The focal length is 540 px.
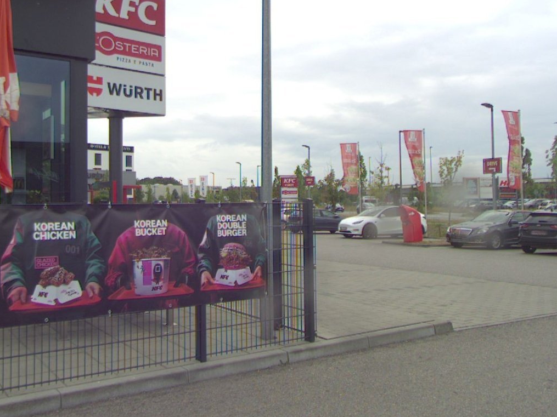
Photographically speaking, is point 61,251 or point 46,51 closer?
point 61,251

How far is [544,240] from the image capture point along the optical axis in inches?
737

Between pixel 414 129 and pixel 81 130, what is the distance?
99.2 feet

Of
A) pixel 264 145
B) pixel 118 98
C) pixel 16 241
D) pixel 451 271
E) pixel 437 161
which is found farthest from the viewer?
pixel 118 98

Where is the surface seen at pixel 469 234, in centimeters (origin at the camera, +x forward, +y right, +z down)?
(2107, 688, 88)

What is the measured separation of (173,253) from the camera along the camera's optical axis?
13.9 feet

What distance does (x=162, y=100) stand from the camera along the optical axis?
4750 centimetres

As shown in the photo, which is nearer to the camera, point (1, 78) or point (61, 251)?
point (61, 251)

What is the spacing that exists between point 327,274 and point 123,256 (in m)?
6.86

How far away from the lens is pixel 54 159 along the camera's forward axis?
59213 mm

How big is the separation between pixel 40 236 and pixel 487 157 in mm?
24751

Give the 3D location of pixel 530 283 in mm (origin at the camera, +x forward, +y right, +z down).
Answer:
(10177, 4315, 1239)

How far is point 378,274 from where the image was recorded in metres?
10.8

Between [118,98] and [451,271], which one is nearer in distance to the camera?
[451,271]

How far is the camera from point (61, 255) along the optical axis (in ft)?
12.1

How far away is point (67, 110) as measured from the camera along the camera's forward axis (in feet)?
33.7

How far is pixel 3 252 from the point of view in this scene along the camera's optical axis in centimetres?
339

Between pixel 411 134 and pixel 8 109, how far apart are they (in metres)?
33.8

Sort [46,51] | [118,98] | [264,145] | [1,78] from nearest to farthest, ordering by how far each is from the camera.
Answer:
[264,145] → [1,78] → [46,51] → [118,98]

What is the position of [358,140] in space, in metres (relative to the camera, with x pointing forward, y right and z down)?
(43.86, 6.20, -5.26)

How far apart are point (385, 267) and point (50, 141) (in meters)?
53.3

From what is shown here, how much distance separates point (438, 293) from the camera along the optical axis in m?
8.48

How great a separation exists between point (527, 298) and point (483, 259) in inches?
252
